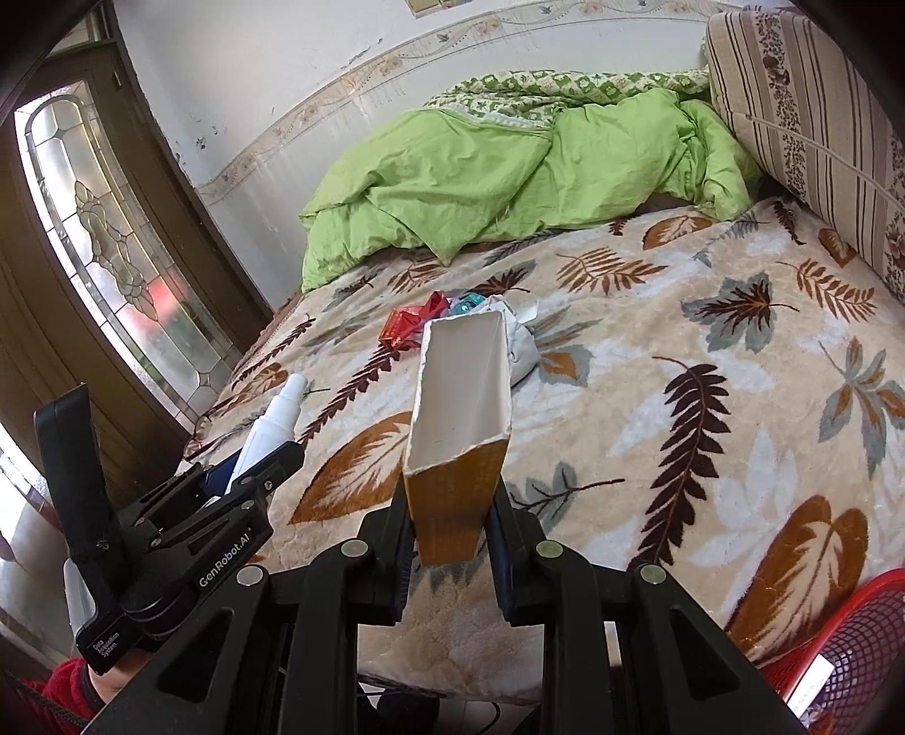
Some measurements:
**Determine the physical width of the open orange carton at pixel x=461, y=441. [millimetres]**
23 millimetres

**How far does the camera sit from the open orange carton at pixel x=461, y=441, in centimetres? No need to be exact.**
8 centimetres

